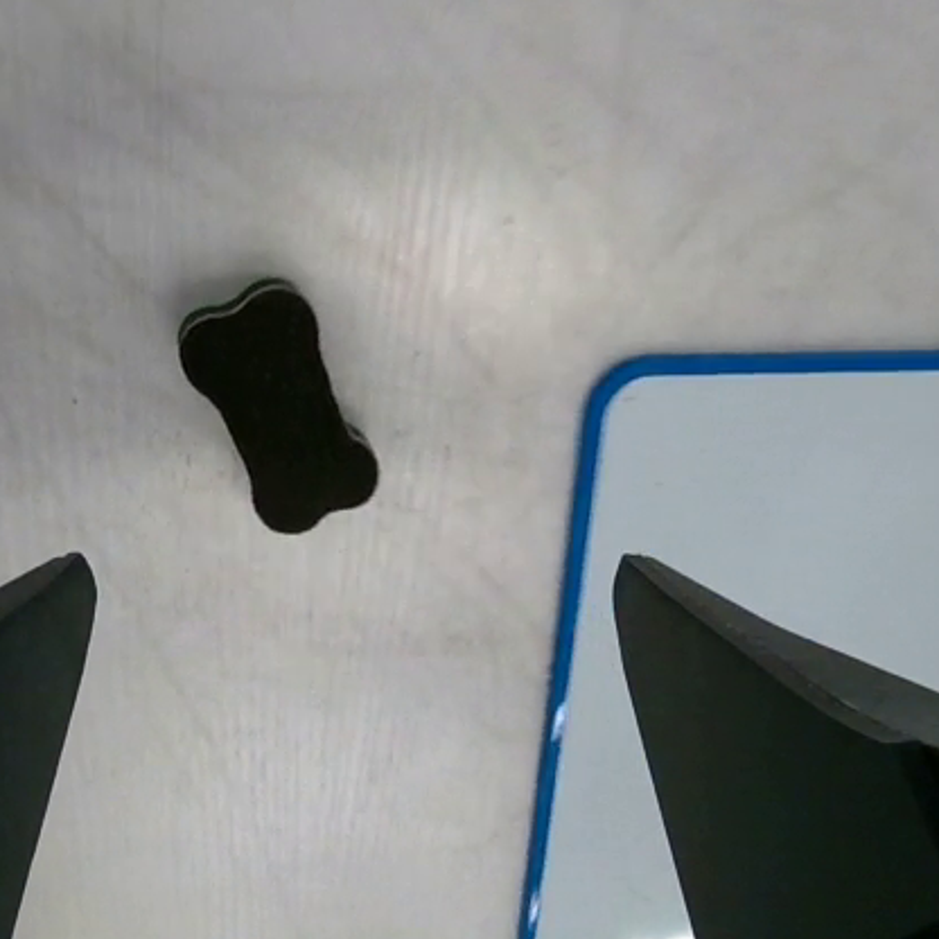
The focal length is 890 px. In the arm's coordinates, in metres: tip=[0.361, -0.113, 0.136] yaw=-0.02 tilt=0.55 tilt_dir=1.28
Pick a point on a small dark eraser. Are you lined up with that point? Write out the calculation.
Small dark eraser: pixel (249, 346)
Spot straight below the gripper: (295, 401)
Offset right in the image ≈ -0.012 m
Offset up in the image ≈ 0.016 m
Image right, in the arm's axes = (cos(yaw), sin(yaw)) = (cos(-0.02), sin(-0.02)) = (1.000, -0.020)
Image up, in the arm's axes = (-sin(yaw), cos(yaw)) = (0.020, 1.000)
Move = offset right * image right + offset up * image up = -0.012 * (1.000, -0.020) + 0.016 * (0.020, 1.000) = (-0.012, 0.016) m
Goal = tip + move = (0.361, -0.113) + (-0.012, 0.016) = (0.349, -0.097) m
Distance to move = sqrt((-0.012)^2 + 0.016^2) = 0.02000 m
Lined up (within 0.02 m)? 0.02000 >= 0.02, so no
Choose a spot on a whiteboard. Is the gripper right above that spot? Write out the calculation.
Whiteboard: pixel (876, 502)
Spot straight below the gripper: (295, 401)
Offset right in the image ≈ 0.209 m
Offset up in the image ≈ -0.053 m
Image right, in the arm's axes = (cos(yaw), sin(yaw)) = (cos(-0.02), sin(-0.02)) = (1.000, -0.020)
Image up, in the arm's axes = (-sin(yaw), cos(yaw)) = (0.020, 1.000)
Move = offset right * image right + offset up * image up = 0.209 * (1.000, -0.020) + (-0.053) * (0.020, 1.000) = (0.208, -0.057) m
Goal = tip + move = (0.361, -0.113) + (0.208, -0.057) = (0.569, -0.170) m
Distance to move = sqrt(0.208^2 + (-0.057)^2) = 0.216 m
Lined up (within 0.02 m)? 0.216 >= 0.02, so no
